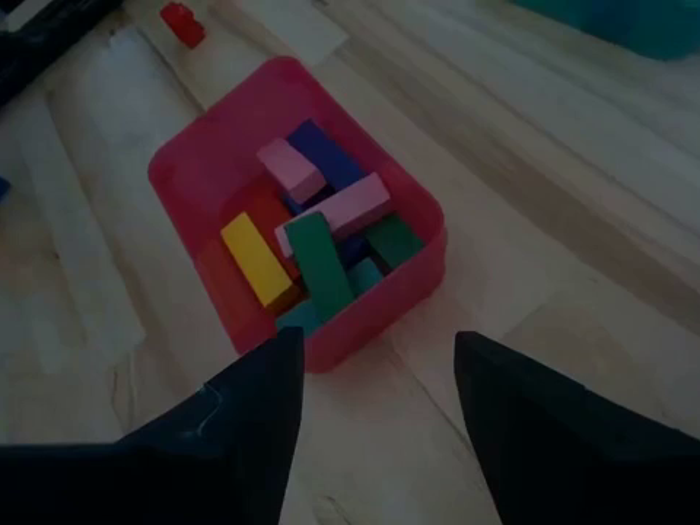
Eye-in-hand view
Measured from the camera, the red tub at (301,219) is 11.1 in away.
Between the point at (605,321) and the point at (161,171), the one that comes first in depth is the point at (605,321).
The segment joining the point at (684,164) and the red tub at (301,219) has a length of 8.7 in.
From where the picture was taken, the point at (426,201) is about 9.6 in away.
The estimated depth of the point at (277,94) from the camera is 13.1 in.
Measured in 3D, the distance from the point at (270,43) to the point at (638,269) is 13.9 in.
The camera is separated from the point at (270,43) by 17.0 in.
